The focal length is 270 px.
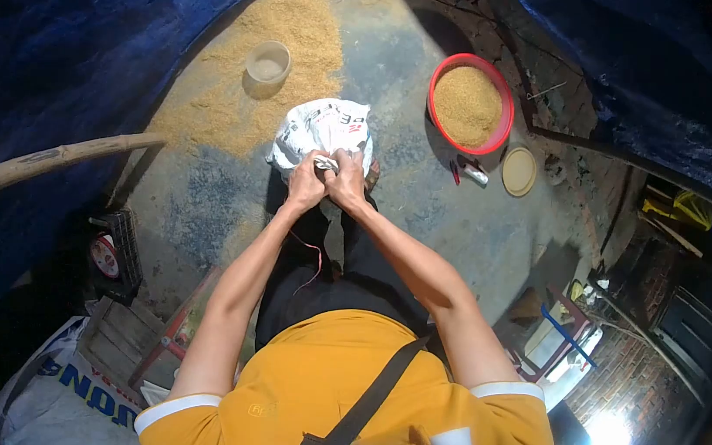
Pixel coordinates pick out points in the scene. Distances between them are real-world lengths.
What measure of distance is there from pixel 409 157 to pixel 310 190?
32.24 inches

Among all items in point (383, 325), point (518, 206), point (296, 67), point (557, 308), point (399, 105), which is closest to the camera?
point (383, 325)

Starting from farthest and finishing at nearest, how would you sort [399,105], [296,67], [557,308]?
[557,308] > [399,105] > [296,67]

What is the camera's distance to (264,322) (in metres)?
0.444

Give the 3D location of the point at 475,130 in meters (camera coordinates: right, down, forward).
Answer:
(0.544, -0.409, 1.074)

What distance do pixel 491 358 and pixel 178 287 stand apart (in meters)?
1.530

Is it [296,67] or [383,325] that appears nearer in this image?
[383,325]

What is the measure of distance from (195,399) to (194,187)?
112.5 centimetres

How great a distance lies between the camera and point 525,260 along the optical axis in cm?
151.0

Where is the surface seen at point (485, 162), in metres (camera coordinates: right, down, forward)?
(0.661, -0.298, 1.227)

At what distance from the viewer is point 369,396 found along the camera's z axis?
0.703 ft

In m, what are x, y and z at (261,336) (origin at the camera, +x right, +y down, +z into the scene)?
(-0.163, 0.200, 0.416)

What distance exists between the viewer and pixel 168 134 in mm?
961

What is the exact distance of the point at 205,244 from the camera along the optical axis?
1190mm

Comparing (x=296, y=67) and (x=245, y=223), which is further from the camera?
(x=245, y=223)

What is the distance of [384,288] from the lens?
0.504 metres

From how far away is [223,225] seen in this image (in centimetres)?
115.8

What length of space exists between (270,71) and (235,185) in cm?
52.2

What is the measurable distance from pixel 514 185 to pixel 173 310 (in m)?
2.068

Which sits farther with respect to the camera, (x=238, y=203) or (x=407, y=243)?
(x=238, y=203)

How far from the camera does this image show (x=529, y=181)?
1.308 meters

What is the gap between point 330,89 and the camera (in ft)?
3.366

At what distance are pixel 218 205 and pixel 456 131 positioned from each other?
1.129m
